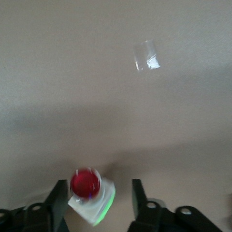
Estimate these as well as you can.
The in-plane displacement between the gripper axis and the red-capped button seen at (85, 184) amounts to 0.5 inches to the left and 0.1 inches up.
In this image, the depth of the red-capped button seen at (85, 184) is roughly 6.6 inches.
